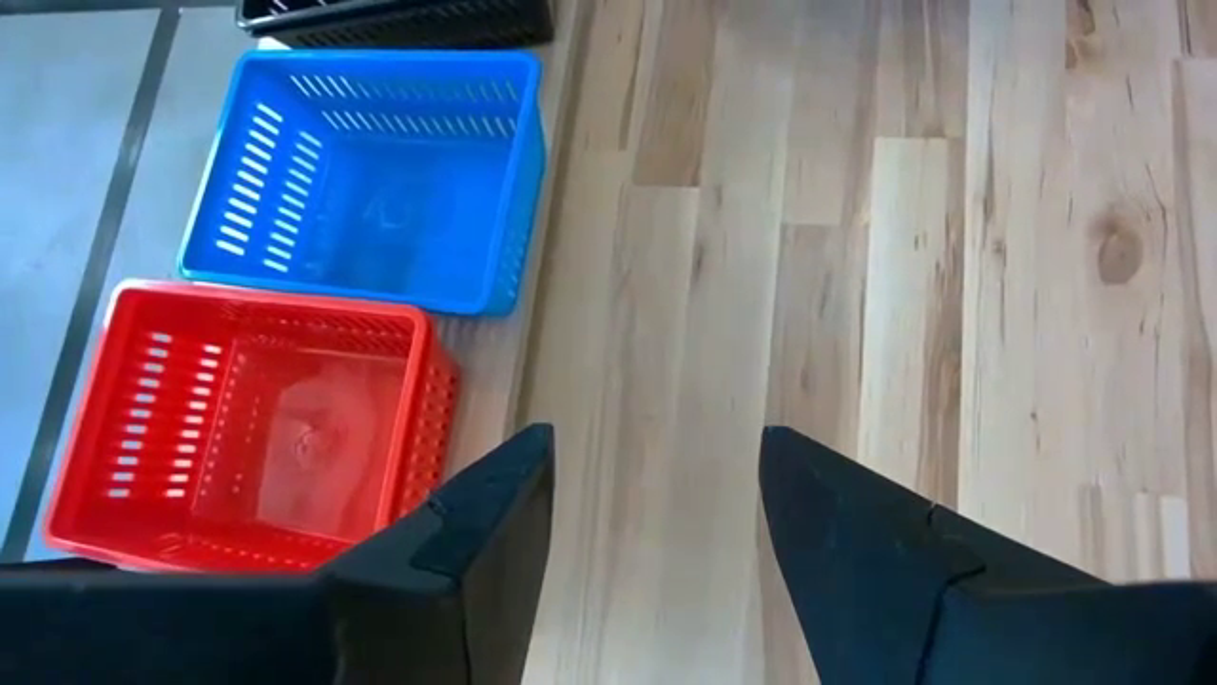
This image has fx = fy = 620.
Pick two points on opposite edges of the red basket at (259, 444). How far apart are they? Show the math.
True size ≈ 15.9 cm
Edges: (78, 417), (443, 453)
Apparent size = √((443 - 78)² + (453 - 417)²) = 367 px
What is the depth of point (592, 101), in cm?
36.0
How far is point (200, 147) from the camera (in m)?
1.555
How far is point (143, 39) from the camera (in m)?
1.681
